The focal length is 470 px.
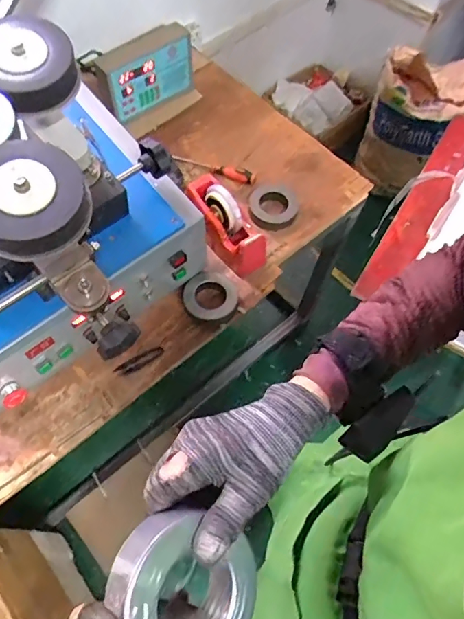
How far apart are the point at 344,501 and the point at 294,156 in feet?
2.90

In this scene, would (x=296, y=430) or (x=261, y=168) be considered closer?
(x=296, y=430)

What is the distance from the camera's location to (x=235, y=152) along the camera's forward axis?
43.83 inches

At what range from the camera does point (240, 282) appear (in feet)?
3.12

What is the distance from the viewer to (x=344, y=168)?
3.617ft

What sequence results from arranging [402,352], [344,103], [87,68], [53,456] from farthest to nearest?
[344,103] > [87,68] > [53,456] > [402,352]

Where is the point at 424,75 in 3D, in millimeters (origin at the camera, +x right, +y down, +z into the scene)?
(581, -709, 1468)

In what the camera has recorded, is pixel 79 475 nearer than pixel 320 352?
No

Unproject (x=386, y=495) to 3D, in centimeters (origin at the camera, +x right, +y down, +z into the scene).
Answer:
(11.9, 14.4, 36.9)

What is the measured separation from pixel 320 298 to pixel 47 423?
1.10m

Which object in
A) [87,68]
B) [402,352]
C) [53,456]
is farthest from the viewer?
[87,68]

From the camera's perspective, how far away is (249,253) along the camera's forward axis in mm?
928

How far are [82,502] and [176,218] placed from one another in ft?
3.00

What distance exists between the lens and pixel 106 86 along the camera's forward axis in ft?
3.48

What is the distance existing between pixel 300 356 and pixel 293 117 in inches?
36.31

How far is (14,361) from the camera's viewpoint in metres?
0.74

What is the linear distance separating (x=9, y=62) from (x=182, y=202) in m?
0.32

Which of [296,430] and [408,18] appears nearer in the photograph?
[296,430]

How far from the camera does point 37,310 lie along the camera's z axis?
704 mm

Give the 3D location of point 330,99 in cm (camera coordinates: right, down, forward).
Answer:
(37.6, -81.1, 184.3)

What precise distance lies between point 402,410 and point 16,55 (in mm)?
601

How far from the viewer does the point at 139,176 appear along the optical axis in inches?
31.22

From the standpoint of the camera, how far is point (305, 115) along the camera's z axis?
180.9 cm
